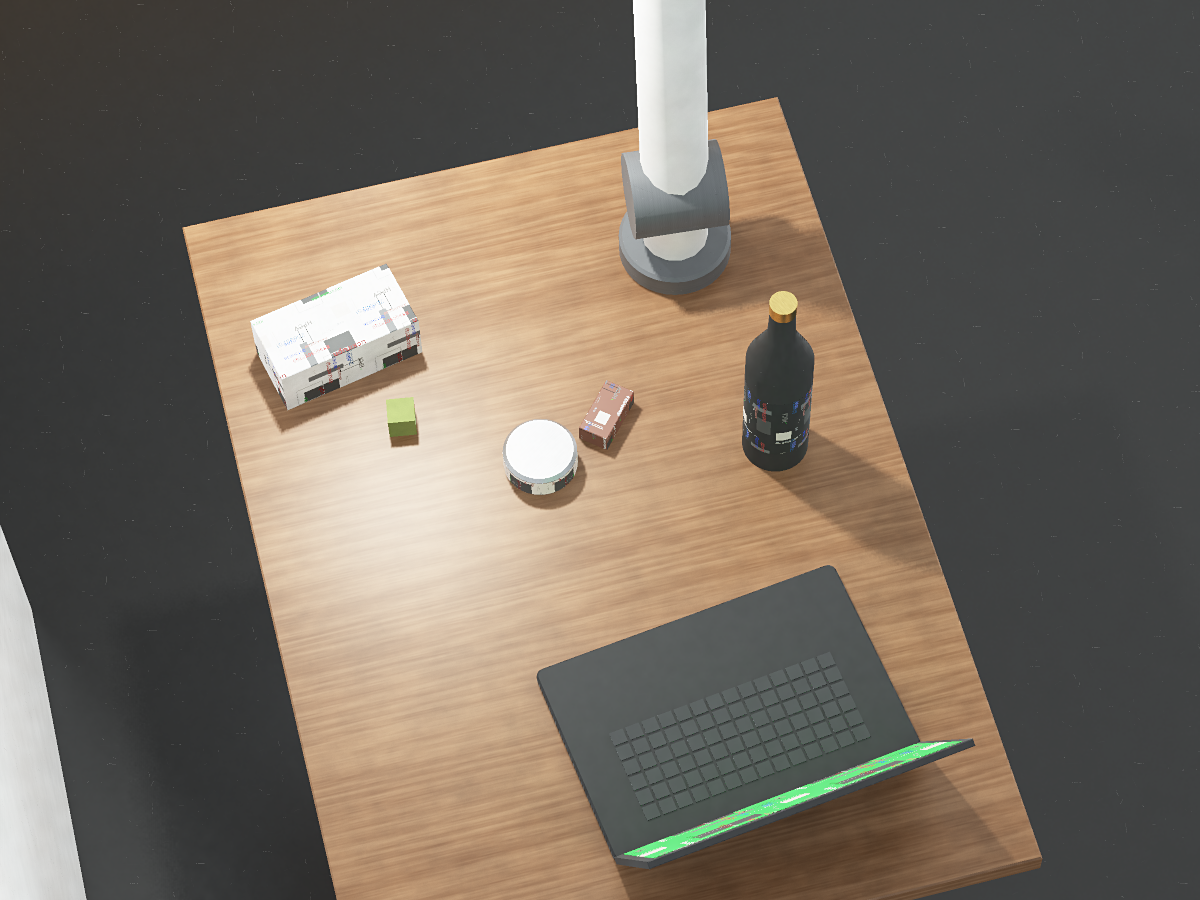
Tell me the distance from the camera to the box at [606, 415]. Answer: 3.74 metres.
Report the depth value at the laptop at [732, 719]. Answer: 3.56 metres.
Please tell me the depth of the block at [401, 417] as seen from the camera. Answer: 3.74 metres.
Quick one: depth of pixel [217, 399]? Answer: 4.80 metres.
